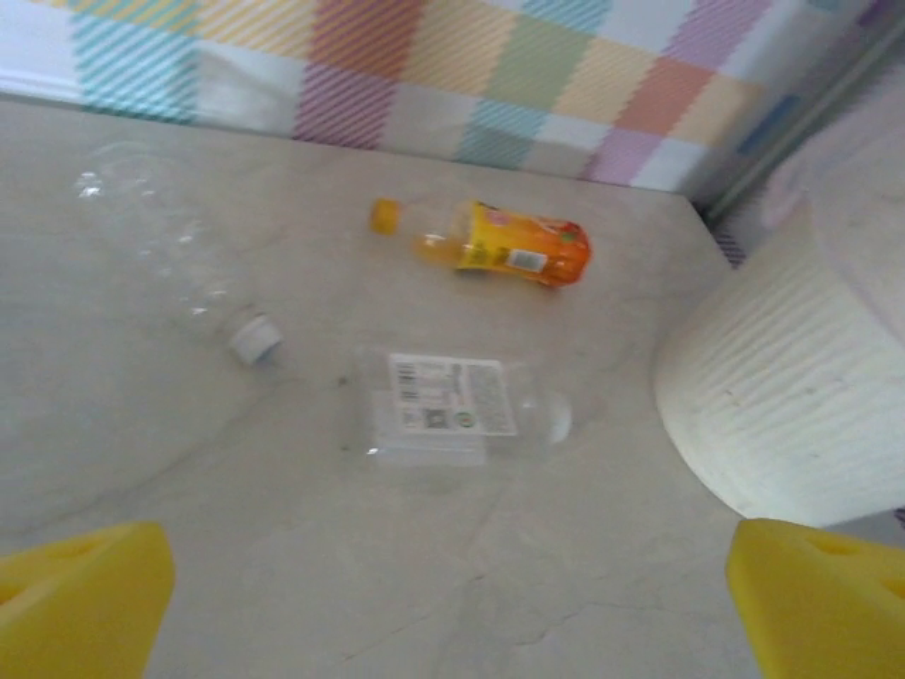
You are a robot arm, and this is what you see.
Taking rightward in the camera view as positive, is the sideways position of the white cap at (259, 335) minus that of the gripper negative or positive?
negative

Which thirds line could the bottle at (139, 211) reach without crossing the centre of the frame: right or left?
left

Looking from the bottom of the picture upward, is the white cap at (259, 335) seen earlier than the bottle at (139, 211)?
yes

